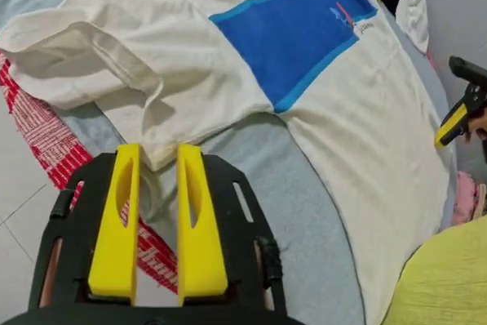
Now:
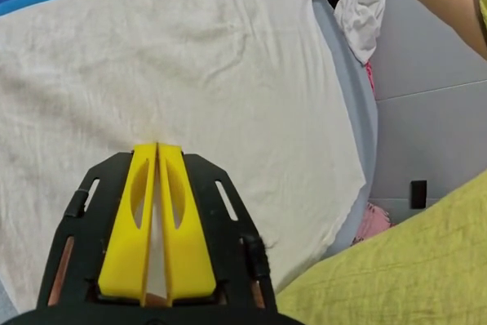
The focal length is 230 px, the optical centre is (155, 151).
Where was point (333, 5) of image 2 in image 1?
[394, 15]
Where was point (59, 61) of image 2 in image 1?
[342, 115]
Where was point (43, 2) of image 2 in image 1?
[318, 77]
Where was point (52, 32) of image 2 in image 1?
[332, 98]
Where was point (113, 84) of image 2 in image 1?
[362, 124]
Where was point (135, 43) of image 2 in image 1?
[358, 97]
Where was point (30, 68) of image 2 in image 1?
[335, 122]
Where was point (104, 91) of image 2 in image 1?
[360, 129]
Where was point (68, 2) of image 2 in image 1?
[327, 76]
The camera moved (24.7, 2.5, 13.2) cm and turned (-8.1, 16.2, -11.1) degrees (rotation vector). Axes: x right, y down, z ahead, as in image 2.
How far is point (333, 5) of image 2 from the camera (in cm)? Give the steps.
Same point in image 1: (394, 15)
Lens distortion: too large to triangulate
Depth: about 44.1 cm
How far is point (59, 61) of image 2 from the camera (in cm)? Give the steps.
Same point in image 1: (342, 115)
Lens distortion: too large to triangulate
Depth: about 15.8 cm
